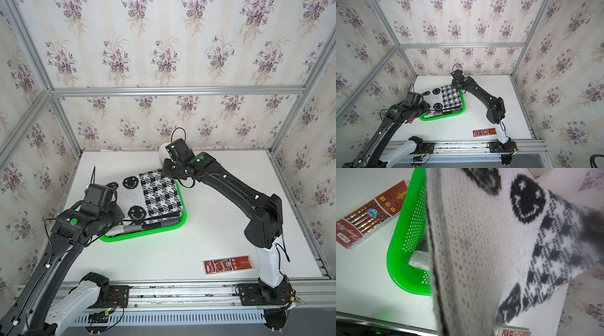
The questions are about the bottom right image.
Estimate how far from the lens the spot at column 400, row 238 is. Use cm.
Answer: 16.6 centimeters
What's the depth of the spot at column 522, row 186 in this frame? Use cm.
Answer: 11.8 centimeters
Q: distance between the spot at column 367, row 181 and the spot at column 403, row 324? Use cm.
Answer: 34.6 centimeters
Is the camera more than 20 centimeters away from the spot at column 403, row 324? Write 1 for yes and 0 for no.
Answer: 1
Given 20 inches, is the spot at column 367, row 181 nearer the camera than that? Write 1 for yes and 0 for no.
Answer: 1
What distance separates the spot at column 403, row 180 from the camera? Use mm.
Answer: 232 millimeters
